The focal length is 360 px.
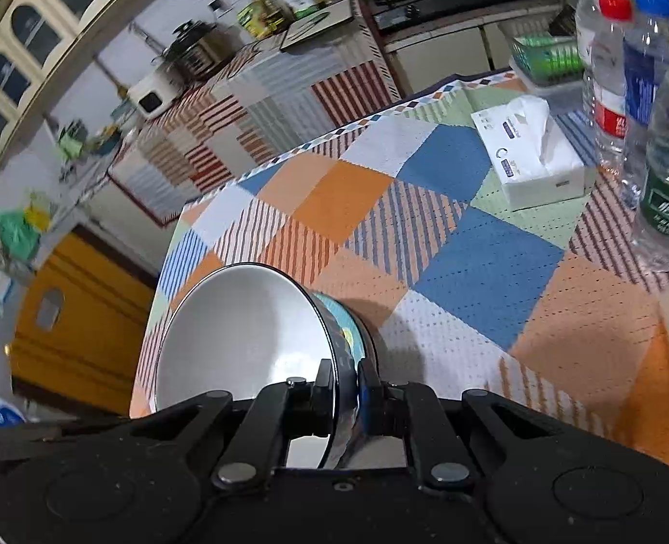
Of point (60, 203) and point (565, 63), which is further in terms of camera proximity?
point (60, 203)

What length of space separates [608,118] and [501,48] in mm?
1078

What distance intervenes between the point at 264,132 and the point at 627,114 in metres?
1.363

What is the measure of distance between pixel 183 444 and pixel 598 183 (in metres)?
0.440

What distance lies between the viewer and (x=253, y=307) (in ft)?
0.614

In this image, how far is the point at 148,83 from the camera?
131.7cm

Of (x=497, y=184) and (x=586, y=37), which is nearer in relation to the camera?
(x=586, y=37)

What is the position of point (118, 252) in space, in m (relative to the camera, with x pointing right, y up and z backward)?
(-0.509, 0.052, -0.742)

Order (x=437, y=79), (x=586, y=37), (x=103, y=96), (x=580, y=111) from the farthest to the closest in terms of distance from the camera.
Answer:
1. (x=103, y=96)
2. (x=437, y=79)
3. (x=580, y=111)
4. (x=586, y=37)

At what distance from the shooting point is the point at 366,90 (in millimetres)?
1236

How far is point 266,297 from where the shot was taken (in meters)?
0.185

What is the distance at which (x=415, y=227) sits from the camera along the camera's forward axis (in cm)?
41.9

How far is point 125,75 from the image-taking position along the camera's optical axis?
1474mm

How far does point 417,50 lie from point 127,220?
5.450 feet

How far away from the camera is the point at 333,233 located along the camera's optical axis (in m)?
0.480

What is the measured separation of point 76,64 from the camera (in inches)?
53.06

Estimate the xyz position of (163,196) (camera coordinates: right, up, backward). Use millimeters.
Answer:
(-856, 385, -1642)

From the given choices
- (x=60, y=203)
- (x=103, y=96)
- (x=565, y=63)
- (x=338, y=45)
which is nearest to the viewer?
(x=565, y=63)

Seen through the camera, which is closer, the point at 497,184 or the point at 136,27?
the point at 497,184

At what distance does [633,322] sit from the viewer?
9.35 inches

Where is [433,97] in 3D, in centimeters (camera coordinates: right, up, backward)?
(16.4, 29.7, -54.3)

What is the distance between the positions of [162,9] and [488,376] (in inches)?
74.30

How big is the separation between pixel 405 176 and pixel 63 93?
85.45 inches
